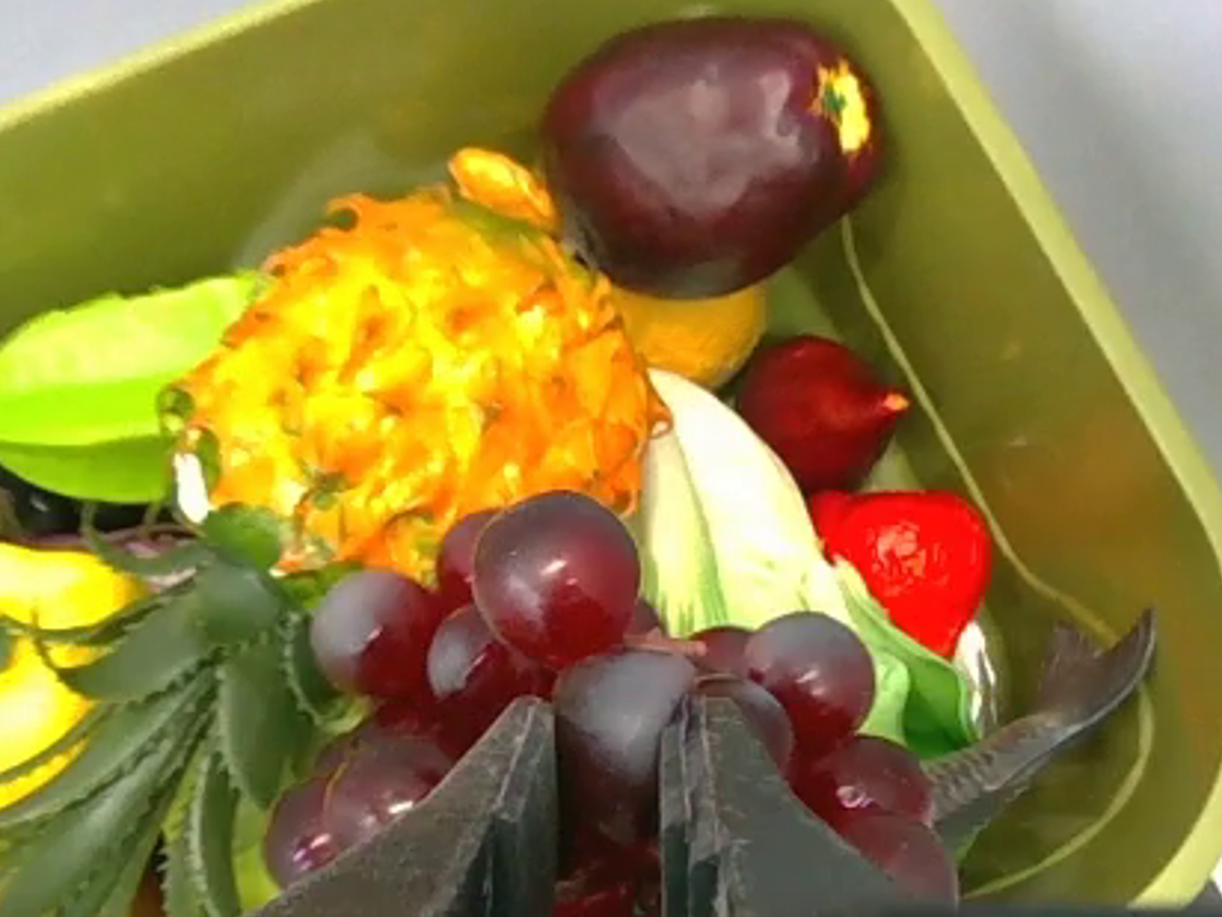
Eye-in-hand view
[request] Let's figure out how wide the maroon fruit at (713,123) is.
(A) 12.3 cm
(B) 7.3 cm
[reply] (B) 7.3 cm
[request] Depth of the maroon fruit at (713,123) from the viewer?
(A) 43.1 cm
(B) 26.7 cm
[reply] (B) 26.7 cm
